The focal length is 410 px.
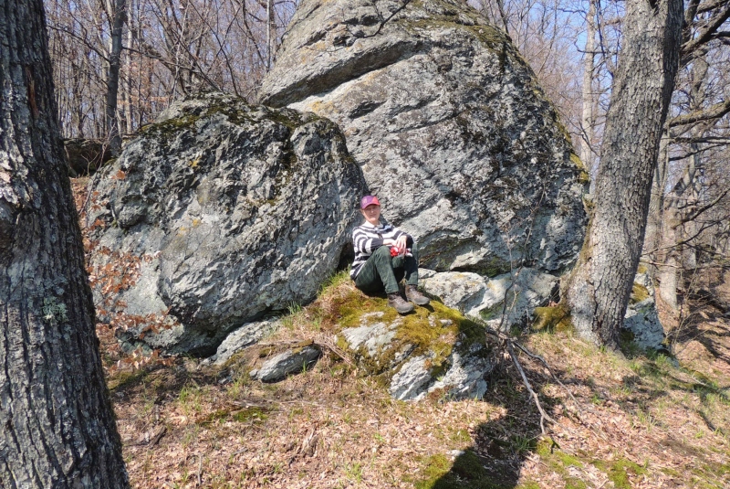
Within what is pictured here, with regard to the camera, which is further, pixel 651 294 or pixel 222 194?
pixel 651 294

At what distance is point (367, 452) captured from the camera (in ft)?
11.2

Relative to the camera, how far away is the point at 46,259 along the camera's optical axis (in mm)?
1744

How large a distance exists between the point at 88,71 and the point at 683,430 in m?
12.0

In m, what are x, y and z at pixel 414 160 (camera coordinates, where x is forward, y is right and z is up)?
(6.00, 0.72, 1.22)

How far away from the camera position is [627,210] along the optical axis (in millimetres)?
5551

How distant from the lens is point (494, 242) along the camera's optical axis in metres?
6.03

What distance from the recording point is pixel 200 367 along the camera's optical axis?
178 inches

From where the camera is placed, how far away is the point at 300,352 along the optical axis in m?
4.39

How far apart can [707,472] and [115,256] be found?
6.30 meters

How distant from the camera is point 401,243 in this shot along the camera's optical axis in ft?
15.4

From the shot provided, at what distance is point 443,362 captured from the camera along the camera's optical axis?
13.6 ft

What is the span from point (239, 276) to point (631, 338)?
19.7 feet

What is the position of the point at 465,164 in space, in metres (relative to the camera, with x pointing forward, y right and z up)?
(6.05, 1.48, 1.18)

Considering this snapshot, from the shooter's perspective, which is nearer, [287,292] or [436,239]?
[287,292]

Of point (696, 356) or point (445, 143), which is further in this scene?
point (696, 356)

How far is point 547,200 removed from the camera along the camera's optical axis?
6.32m

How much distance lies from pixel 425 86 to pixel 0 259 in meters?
5.77

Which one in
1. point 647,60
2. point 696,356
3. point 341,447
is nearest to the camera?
point 341,447

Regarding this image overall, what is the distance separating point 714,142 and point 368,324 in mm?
8275

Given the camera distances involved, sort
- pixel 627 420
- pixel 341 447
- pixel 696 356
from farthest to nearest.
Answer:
pixel 696 356
pixel 627 420
pixel 341 447

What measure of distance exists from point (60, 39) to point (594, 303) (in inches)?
420

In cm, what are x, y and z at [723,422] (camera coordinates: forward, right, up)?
(482, 418, -208)
